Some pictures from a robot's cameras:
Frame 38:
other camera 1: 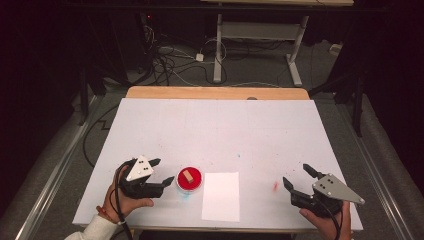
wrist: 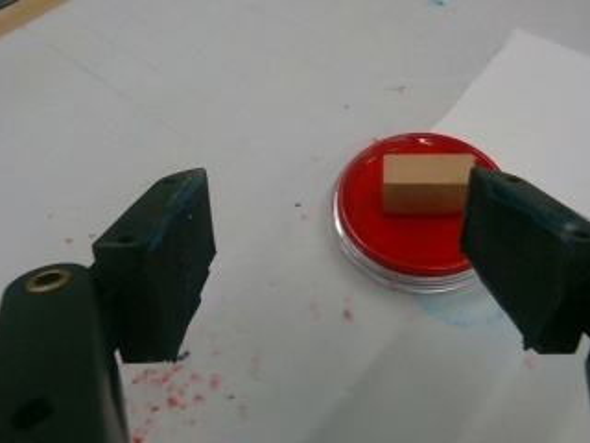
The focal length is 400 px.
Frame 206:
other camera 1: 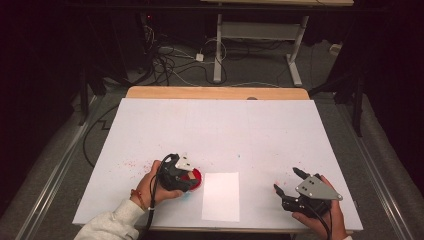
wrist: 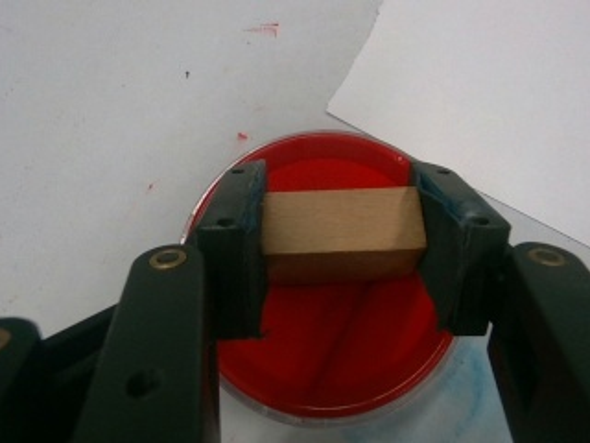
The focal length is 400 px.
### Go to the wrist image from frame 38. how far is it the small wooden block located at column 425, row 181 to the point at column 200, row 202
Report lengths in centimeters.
9.3

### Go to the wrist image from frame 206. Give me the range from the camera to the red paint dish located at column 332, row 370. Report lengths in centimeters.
10.0

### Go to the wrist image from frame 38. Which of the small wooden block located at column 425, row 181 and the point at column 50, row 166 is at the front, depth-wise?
small wooden block located at column 425, row 181

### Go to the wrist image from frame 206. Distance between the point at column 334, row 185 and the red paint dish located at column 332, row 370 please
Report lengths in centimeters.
4.9

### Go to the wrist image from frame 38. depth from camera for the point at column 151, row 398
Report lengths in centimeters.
16.1

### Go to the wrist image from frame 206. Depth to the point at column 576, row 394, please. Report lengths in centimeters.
4.5

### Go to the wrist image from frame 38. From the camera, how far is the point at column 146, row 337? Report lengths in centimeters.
8.1

